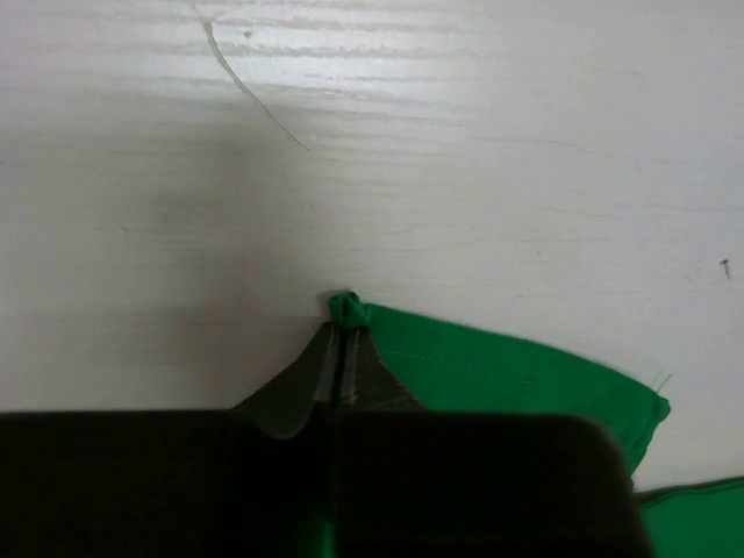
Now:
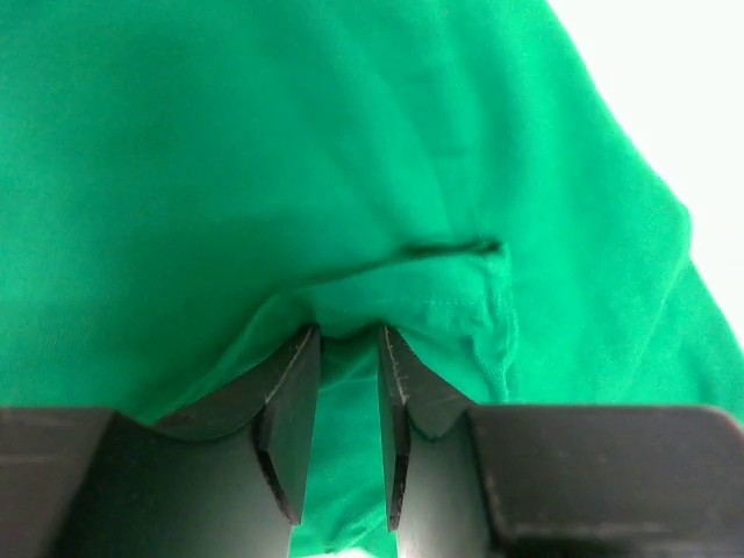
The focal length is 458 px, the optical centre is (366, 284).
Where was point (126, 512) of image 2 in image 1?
on the gripper
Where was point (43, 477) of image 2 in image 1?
on the gripper
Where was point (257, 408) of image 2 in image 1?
on the gripper
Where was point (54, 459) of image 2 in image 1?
on the gripper
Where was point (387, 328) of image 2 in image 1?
moved
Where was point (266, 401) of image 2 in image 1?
on the gripper
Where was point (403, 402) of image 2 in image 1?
on the gripper
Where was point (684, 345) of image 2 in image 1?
out of view
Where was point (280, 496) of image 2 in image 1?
on the gripper
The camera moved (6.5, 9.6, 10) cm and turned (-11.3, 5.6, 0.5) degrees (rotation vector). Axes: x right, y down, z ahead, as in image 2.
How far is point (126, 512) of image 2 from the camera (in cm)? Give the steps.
Same point in image 1: it moves with the camera, so can't triangulate
Depth ≈ 4.0 cm
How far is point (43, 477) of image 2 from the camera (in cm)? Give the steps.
Same point in image 1: it moves with the camera, so can't triangulate
Depth ≈ 3.1 cm
